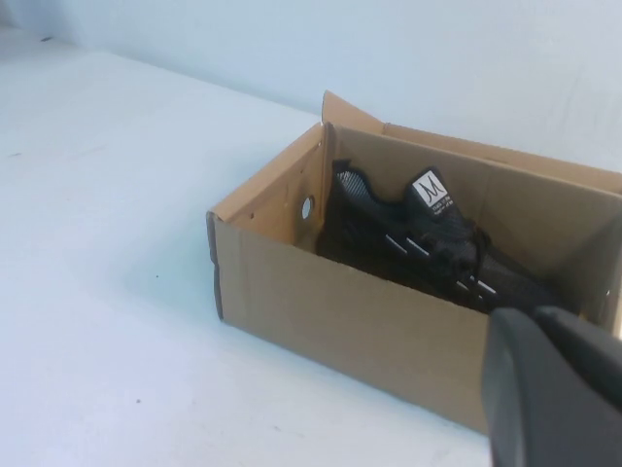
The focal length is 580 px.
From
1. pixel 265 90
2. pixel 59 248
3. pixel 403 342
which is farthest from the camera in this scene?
pixel 265 90

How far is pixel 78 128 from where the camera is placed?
0.889 metres

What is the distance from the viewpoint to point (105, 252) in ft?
2.130

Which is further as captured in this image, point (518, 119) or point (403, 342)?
point (518, 119)

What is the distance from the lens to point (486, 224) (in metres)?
0.591

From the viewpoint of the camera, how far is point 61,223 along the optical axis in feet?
2.269

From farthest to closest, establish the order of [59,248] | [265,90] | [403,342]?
[265,90] → [59,248] → [403,342]

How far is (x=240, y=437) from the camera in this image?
0.462 m

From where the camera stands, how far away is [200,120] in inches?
36.25

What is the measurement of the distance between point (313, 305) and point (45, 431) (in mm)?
233

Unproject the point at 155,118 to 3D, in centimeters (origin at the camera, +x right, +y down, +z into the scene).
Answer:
(-23.0, -19.2, 92.3)

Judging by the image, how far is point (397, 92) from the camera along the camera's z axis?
857 mm

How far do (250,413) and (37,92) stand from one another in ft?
2.506

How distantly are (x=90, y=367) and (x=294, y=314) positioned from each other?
0.613 feet

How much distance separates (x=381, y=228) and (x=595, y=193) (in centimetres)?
19.0

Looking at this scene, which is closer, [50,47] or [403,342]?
[403,342]

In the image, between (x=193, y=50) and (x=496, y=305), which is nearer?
(x=496, y=305)

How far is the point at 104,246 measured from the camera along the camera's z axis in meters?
0.657

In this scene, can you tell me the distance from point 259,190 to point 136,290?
172 millimetres

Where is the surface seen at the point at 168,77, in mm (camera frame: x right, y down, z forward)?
(-241, -293, 1059)

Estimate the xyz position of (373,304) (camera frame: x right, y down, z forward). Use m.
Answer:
(0.054, 0.049, 0.443)

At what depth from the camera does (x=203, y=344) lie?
0.540 metres

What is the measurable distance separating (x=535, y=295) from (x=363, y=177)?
0.197 m
